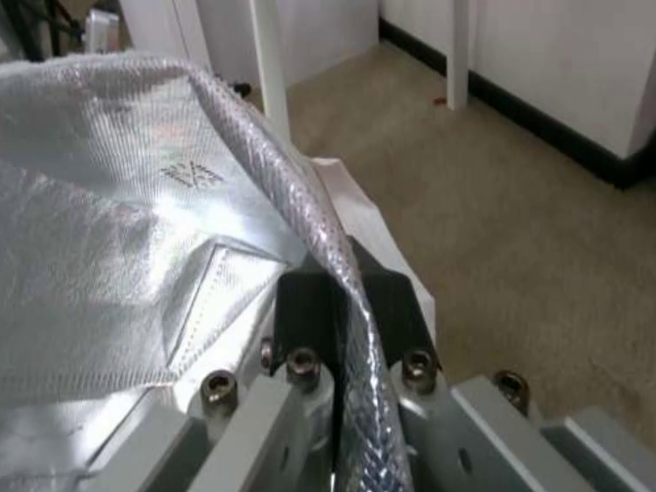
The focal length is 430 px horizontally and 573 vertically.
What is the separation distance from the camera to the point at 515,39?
1032 mm

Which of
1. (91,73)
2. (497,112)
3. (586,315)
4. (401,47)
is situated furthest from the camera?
(401,47)

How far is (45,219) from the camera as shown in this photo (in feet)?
0.57

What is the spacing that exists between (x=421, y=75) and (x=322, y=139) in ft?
1.20

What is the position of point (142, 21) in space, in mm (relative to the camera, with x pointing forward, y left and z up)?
(1271, 577, 523)

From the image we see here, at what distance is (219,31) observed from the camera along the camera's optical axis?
1.30 meters

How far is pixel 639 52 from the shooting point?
0.80 meters

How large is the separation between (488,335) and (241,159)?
27.27 inches

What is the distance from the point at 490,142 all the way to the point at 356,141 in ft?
1.10

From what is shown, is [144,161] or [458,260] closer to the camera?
[144,161]

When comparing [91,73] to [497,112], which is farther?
[497,112]

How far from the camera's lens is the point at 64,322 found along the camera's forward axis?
0.19 m

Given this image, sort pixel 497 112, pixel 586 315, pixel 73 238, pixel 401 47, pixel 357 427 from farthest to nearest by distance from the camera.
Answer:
1. pixel 401 47
2. pixel 497 112
3. pixel 586 315
4. pixel 73 238
5. pixel 357 427

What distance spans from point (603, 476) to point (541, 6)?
1.05 meters

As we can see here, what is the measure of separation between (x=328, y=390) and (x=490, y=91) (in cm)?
118.3

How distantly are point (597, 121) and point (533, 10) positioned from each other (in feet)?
0.75

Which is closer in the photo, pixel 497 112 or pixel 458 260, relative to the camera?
pixel 458 260

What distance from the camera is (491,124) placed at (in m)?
1.11

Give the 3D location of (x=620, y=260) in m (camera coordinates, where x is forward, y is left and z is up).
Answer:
(0.804, -0.531, -0.020)

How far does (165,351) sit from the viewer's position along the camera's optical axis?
7.44 inches

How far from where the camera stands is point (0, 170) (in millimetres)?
167

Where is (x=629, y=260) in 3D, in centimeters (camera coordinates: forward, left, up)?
(80.1, -54.5, -2.0)

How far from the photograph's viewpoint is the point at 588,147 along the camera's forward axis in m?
0.95
